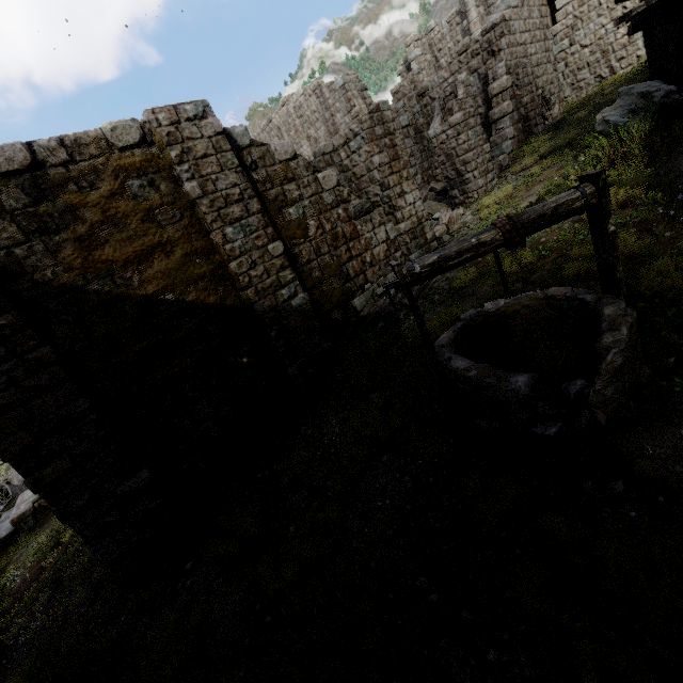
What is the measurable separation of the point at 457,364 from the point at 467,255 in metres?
1.15

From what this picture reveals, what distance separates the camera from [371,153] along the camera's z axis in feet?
31.6

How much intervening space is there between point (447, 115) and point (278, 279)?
10.3 m

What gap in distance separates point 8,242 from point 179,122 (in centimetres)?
363

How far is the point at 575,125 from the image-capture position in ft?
40.0

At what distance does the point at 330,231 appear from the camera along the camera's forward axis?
906 centimetres

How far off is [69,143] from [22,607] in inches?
398

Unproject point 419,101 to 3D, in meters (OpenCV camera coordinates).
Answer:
(4.15, -12.66, 18.05)

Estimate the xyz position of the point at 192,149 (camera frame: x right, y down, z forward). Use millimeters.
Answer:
(-2926, -3764, 6711)

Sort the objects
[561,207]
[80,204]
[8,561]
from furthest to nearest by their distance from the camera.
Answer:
[8,561]
[80,204]
[561,207]

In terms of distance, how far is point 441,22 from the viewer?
23562mm

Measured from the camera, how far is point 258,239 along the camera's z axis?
753 cm

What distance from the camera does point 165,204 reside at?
6.70m

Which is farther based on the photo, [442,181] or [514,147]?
[442,181]

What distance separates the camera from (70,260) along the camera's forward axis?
5871 mm

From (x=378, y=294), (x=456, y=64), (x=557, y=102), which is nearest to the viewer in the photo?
(x=378, y=294)

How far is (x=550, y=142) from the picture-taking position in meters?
12.6

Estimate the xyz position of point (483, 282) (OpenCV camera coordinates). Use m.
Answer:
(3.01, -1.25, 7.21)

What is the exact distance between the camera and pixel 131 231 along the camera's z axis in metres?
6.38

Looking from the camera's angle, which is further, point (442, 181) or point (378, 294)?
point (442, 181)

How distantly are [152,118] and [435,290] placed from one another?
22.5ft

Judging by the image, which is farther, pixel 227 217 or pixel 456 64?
pixel 456 64

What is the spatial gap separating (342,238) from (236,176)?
3.13m
